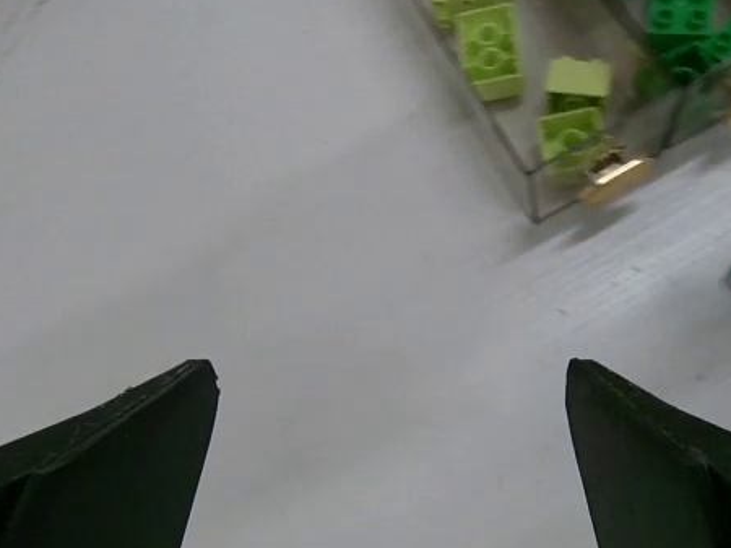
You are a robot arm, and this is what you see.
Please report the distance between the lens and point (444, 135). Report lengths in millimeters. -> 373
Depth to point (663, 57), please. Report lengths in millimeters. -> 331
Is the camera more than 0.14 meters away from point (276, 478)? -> Yep.
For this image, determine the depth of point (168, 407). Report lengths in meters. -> 0.125
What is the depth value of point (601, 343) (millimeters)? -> 315
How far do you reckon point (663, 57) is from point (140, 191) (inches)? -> 12.7
